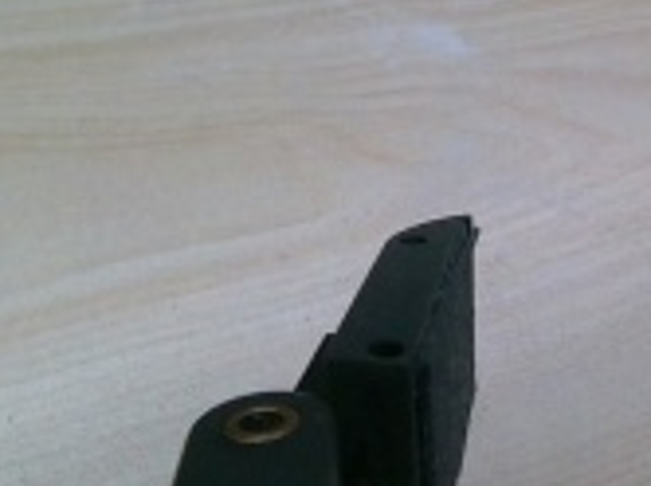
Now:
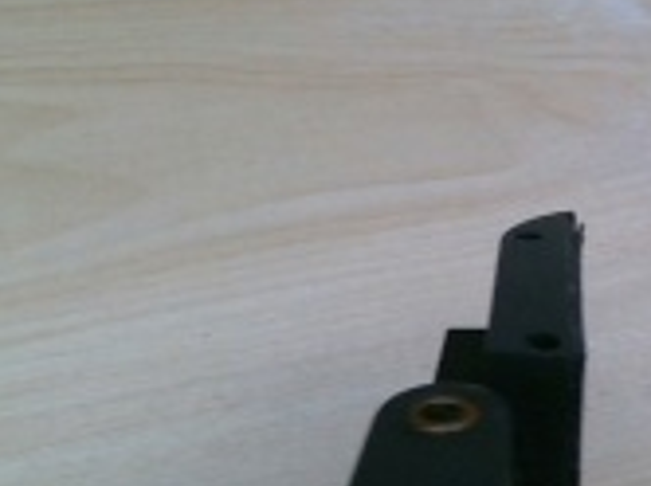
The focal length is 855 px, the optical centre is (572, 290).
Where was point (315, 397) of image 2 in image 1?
[127, 470]
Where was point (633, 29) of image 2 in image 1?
[450, 59]
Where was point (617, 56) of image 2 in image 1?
[434, 89]
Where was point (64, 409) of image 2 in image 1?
out of view
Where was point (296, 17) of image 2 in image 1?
[98, 73]
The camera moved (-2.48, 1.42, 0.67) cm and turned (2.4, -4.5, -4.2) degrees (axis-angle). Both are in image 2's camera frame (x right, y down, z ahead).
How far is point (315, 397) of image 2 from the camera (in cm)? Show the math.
In image 1: (127, 470)
Lens distortion: small
With the camera's turn undone = (127, 470) rotated by (-2.4, 4.5, 4.2) degrees = (193, 470)
Parallax in x = 193 - 315 = -122 px
Pixels from centre = 193 - 572 = -379 px
Depth = (focal length × move right - pixels from centre × move ahead) / parallax = (855 × (-2.48) - (-379) × 0.67) / (-122) = (-2120.4 - (-253.93)) / (-122) = -1866.47 / (-122) = 15.3 cm
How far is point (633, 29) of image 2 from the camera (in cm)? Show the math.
In image 1: (450, 59)
Lens distortion: small
With the camera's turn undone = (450, 59) rotated by (-2.4, 4.5, 4.2) degrees = (534, 93)
Parallax in x = 534 - 633 = -99 px
Pixels from centre = 534 - 572 = -38 px
Depth = (focal length × move right - pixels from centre × move ahead) / parallax = (855 × (-2.48) - (-38) × 0.67) / (-99) = (-2120.4 - (-25.46)) / (-99) = -2094.94 / (-99) = 21.2 cm
